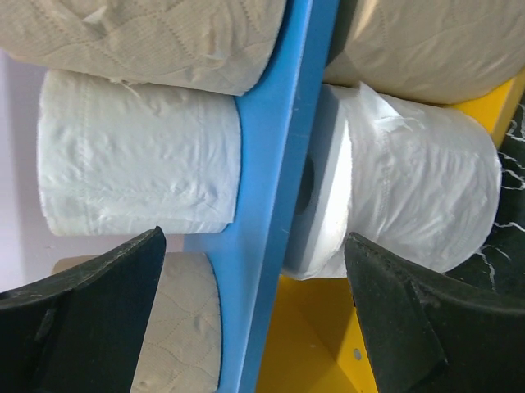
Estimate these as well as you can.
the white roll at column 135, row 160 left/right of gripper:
Left
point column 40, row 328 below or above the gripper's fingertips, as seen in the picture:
Below
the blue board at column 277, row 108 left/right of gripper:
Right
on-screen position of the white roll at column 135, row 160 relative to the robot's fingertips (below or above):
Above
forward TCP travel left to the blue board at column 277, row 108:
4 centimeters
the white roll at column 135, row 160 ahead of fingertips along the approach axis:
4 centimeters
